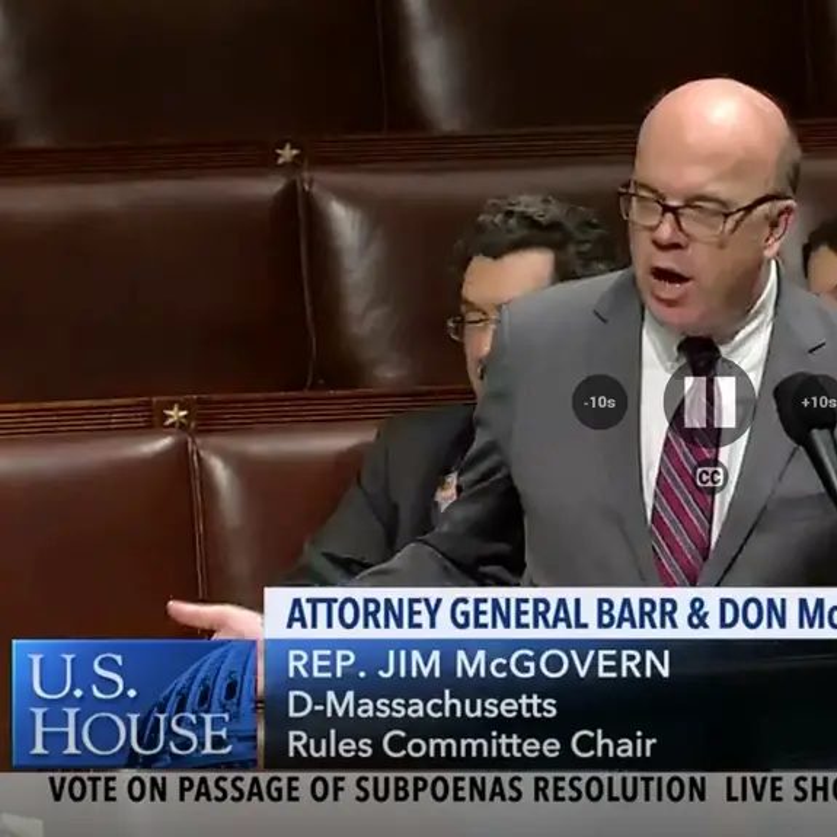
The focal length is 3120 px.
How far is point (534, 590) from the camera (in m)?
2.88
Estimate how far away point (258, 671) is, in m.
2.89
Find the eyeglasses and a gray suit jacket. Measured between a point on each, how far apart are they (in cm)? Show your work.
Eyeglasses: at (689, 214), depth ~ 288.9 cm
Gray suit jacket: at (606, 463), depth ~ 290.3 cm
Offset across the image ~ 24.3 cm
Depth offset = 290.3 - 288.9 = 1.4 cm
Total distance = sqrt(offset across the image**2 + depth offset**2) = sqrt(24.3**2 + 1.4**2) = 24.3 cm
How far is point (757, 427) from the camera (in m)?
2.89
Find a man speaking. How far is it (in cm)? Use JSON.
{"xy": [644, 382], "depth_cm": 291.3}
